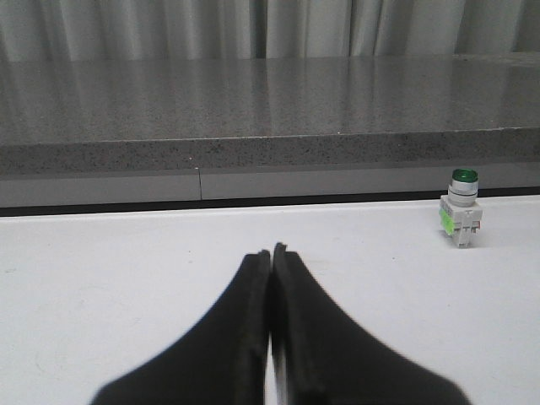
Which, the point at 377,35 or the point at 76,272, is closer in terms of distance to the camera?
the point at 76,272

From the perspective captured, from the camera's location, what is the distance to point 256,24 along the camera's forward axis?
1036mm

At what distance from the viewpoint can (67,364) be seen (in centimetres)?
31.7

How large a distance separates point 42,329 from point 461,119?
1.697ft

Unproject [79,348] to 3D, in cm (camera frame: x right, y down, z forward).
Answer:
(-15.1, 13.1, 33.0)

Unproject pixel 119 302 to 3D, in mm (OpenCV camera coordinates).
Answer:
(-137, 107, 377)

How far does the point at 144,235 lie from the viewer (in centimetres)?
47.8

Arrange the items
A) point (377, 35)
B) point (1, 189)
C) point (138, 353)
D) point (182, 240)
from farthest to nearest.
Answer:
1. point (377, 35)
2. point (1, 189)
3. point (182, 240)
4. point (138, 353)

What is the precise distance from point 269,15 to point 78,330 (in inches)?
34.04

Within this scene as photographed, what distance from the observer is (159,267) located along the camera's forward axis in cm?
42.5

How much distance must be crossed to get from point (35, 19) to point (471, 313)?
1.117m

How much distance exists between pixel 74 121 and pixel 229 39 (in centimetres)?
58.9

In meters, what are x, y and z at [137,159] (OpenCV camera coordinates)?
(-0.160, -0.030, 0.500)

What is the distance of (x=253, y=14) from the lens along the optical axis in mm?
1022

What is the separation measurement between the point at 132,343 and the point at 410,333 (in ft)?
0.738

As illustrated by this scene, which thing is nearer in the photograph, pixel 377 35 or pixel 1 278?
pixel 1 278

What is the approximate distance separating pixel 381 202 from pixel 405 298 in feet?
0.600

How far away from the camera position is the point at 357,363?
6.5cm

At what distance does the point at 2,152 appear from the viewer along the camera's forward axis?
485mm

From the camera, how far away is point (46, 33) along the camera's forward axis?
103.9 cm

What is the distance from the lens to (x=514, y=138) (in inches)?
19.94

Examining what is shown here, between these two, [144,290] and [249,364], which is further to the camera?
[144,290]

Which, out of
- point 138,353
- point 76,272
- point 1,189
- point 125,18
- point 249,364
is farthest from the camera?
point 125,18
